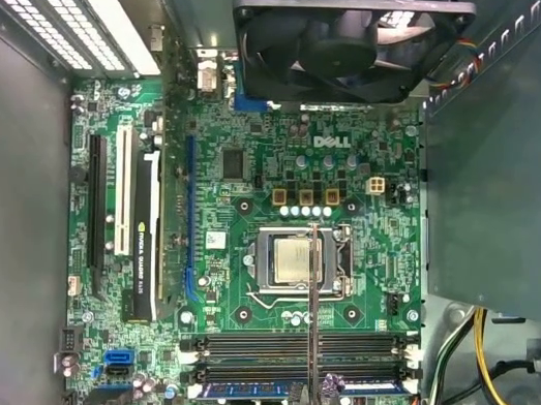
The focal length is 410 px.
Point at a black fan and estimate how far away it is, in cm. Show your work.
Location: (334, 43)
Opposite edges: (239, 44), (451, 44)
Span in pixels = 451 - 239 = 212 px
Real span: about 9.2 cm
Distance = focal length * real span / span in pixels = 410 * 9.2 / 212 = 17.8 cm
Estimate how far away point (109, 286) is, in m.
0.278
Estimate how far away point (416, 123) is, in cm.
29.6
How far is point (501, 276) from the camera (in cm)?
20.6
